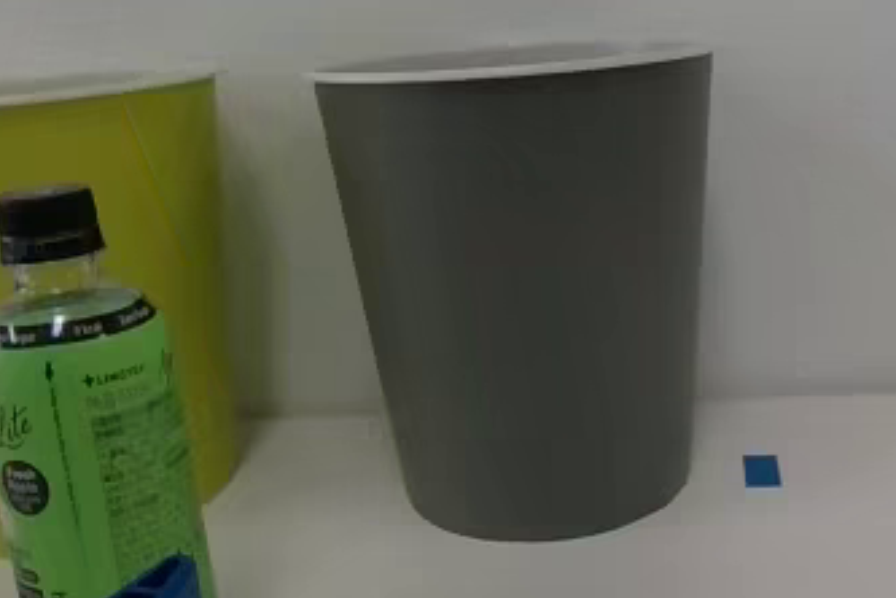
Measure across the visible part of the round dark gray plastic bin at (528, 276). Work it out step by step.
True span ≈ 16.5 cm
Opposite edges: (361, 292), (698, 292)
Span in the image = 698 − 361 = 337 px
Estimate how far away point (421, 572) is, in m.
0.492
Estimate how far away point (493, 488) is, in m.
0.505
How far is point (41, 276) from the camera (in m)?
0.338
